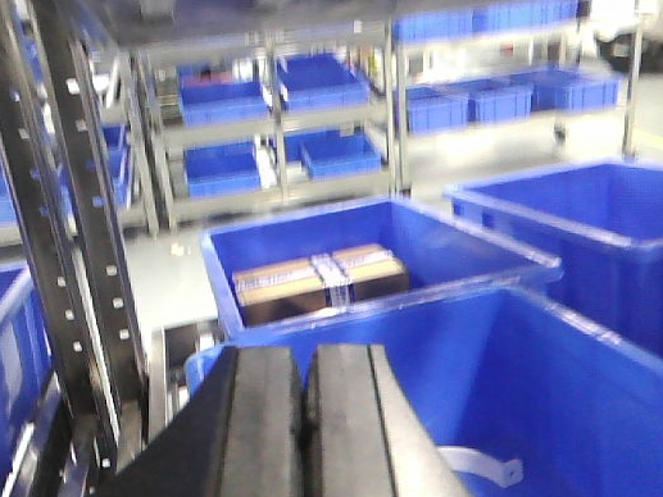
The large blue bin at (562, 325) sits 55 centimeters from the camera.
The PVC pipe at (480, 464) sits 61 centimeters from the camera.
The perforated rack post at (48, 211) sits 74 centimeters from the camera.
The spot at (419, 492) sits 8 centimeters from the camera.
The spot at (39, 178) sits 73 centimeters from the camera.
The spot at (473, 218) sits 99 centimeters from the camera.
